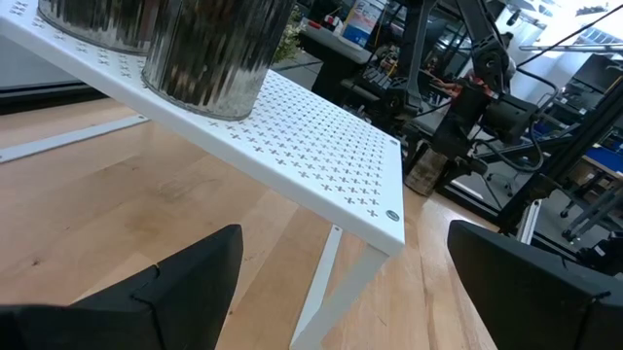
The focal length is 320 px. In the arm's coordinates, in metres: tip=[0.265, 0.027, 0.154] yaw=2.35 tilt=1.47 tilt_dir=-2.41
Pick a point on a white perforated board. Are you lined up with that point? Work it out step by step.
White perforated board: pixel (321, 137)
Going straight down, the gripper lands: below the picture
Gap right in the picture: about 0.005 m
Gap up in the picture: about 0.162 m
Picture right, in the arm's axes = (cos(yaw), sin(yaw)) = (cos(2.35), sin(2.35)) = (-0.703, 0.711)
Picture up, in the arm's axes = (-sin(yaw), cos(yaw)) = (-0.711, -0.703)
Move = gap right * picture right + gap up * picture up = 0.005 * (-0.703, 0.711) + 0.162 * (-0.711, -0.703) = (-0.119, -0.110) m
Target = tip + move = (0.265, 0.027) + (-0.119, -0.110) = (0.146, -0.083) m
Length of the move = sqrt((-0.119)^2 + (-0.110)^2) = 0.162 m
Lined up (within 0.02 m)? 0.162 >= 0.02, so no
